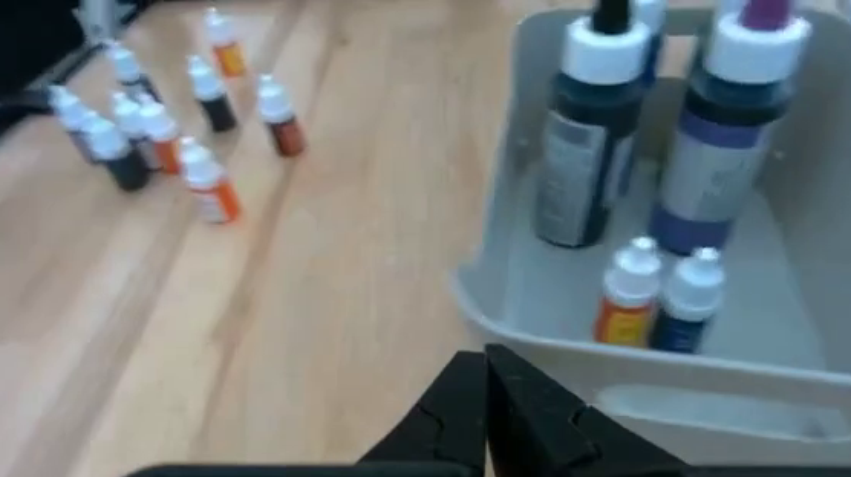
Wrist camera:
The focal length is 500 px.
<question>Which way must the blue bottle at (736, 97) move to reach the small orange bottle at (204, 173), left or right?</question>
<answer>left</answer>
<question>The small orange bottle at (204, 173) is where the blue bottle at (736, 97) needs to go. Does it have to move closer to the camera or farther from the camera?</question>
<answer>farther</answer>
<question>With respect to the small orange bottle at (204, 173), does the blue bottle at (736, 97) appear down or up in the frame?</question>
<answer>up</answer>
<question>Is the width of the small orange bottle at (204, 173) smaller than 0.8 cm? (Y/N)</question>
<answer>N.</answer>
